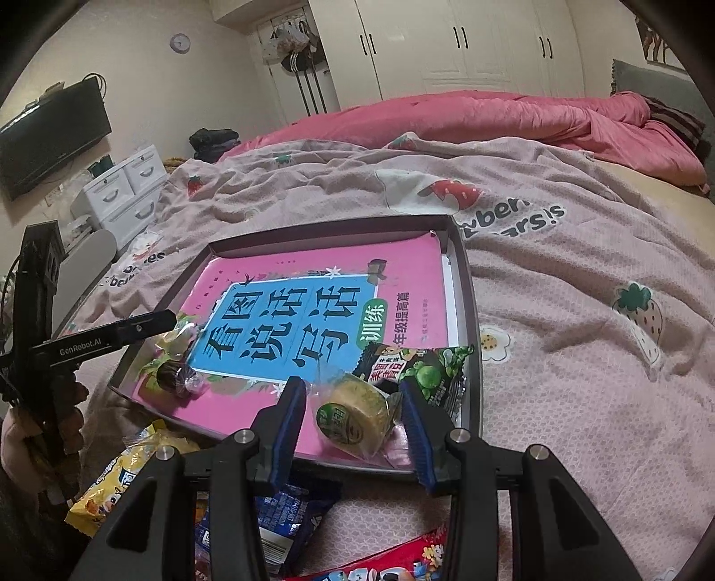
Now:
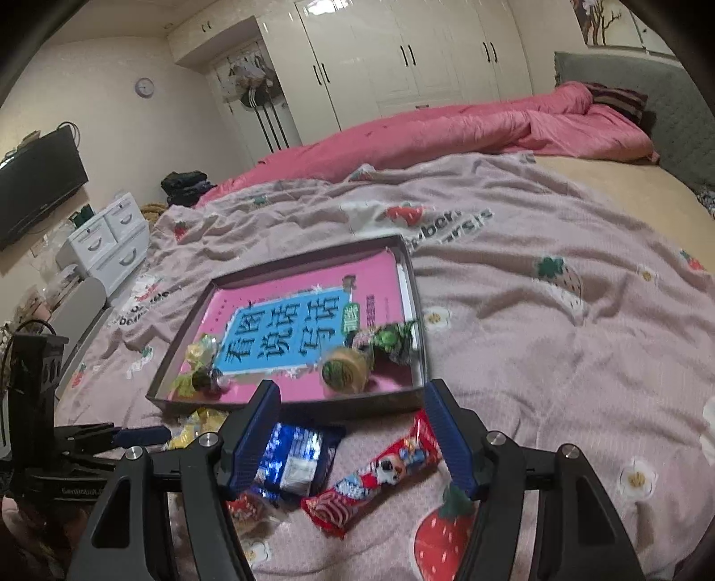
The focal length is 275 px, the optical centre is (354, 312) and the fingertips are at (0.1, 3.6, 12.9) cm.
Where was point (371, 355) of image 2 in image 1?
[397, 403]
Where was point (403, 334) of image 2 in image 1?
[450, 372]
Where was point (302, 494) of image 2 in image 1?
[271, 572]
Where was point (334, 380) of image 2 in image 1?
[334, 432]
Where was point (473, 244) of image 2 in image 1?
[544, 246]
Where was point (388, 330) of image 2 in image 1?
[428, 360]
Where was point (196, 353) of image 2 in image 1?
[168, 339]
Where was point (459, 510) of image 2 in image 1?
out of view
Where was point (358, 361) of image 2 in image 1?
[374, 415]
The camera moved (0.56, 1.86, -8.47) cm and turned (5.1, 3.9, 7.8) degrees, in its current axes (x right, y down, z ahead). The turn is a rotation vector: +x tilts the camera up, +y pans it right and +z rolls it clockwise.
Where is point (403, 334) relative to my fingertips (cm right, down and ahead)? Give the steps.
Same point in image 1: (450, 372)
Lens distortion: small
With the camera's turn undone = (450, 372) rotated by (-5.1, -3.9, -7.8) degrees = (440, 384)
Parallax in y = 384 − 334 = 50 px
Pixels from centre = 384 − 312 = 72 px
Depth = (focal length × move down − pixels from centre × move ahead) ÷ parallax = (275 × 1.86 − 72 × (-8.47)) ÷ 50 = (511.5 − (-609.84)) ÷ 50 = 1121.34 ÷ 50 = 22.4 cm
Right of the camera = (x − centre x) × depth ÷ focal length = (403 − 354) × 22.4 ÷ 275 = 4.0 cm
Down from the camera = (y − centre y) × depth ÷ focal length = (334 − 312) × 22.4 ÷ 275 = 1.8 cm
From the fingertips = (right, down, depth) − fingertips = (4.0, 1.8, 22.4) − (0.1, 3.6, 12.9) = (3.9, -1.8, 9.5) cm
Between the fingers? no
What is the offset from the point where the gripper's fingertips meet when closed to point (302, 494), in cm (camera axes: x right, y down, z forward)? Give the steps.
Same point in image 1: (271, 572)
Lens distortion: too large to triangulate
Depth by eye ≈ 15.6 cm
Right of the camera ≈ -3.5 cm
Down from the camera ≈ 12.4 cm
From the fingertips = (right, down, depth) − fingertips = (-3.5, 12.4, 15.6) − (0.1, 3.6, 12.9) = (-3.6, 8.8, 2.7) cm
Between the fingers? no
